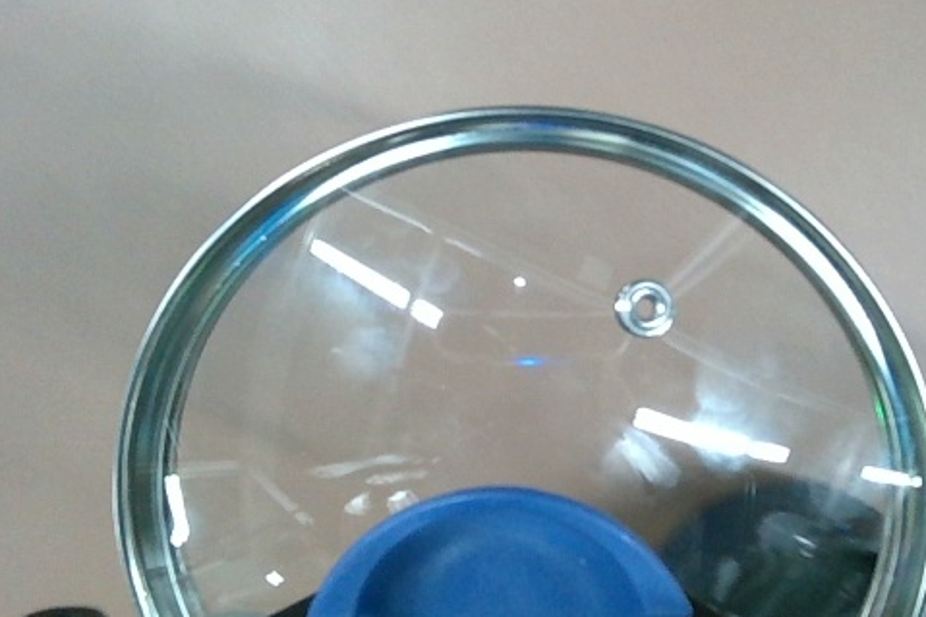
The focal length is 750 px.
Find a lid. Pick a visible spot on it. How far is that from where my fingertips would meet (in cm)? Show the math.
Where the fingertips would meet: at (519, 587), depth: about 16.4 cm
Lid: at (557, 300), depth: about 35.5 cm
Forward = object depth - fingertip depth = 35.5 - 16.4 = 19.1 cm
Right of the fingertips: about 0.6 cm
Down from the fingertips: about -6.4 cm
Distance = sqrt(forward^2 + right^2 + down^2) = sqrt(19.1^2 + 0.6^2 + (-6.4)^2) = 20.2 cm
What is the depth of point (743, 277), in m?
0.359
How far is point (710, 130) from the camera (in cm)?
37.4
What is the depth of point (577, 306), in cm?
35.6
